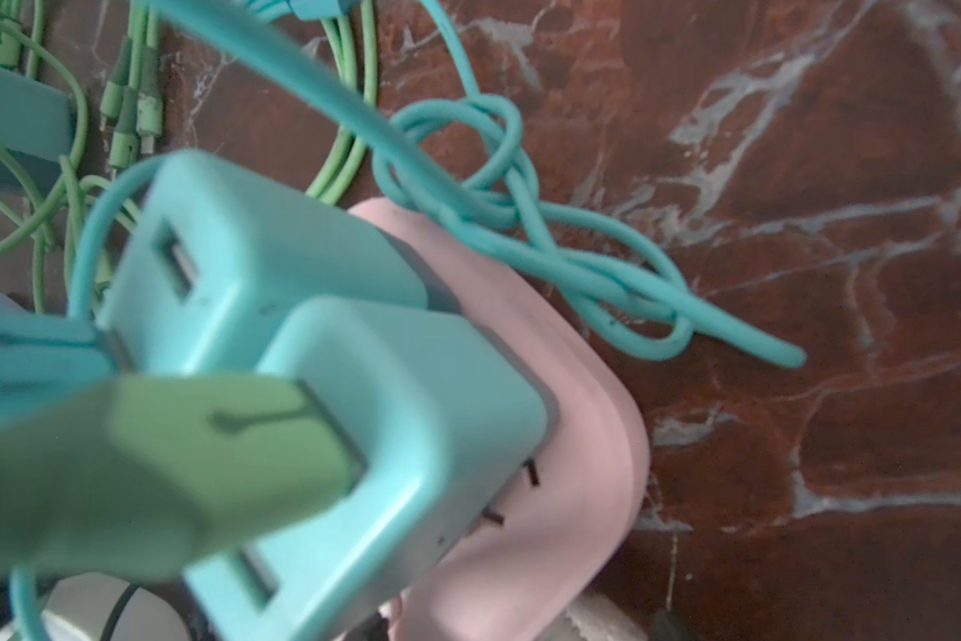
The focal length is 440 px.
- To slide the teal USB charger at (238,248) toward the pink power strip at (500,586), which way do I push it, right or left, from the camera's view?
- right
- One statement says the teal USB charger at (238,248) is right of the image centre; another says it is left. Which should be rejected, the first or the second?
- the first
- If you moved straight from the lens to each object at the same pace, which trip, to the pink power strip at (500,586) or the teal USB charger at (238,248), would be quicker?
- the teal USB charger
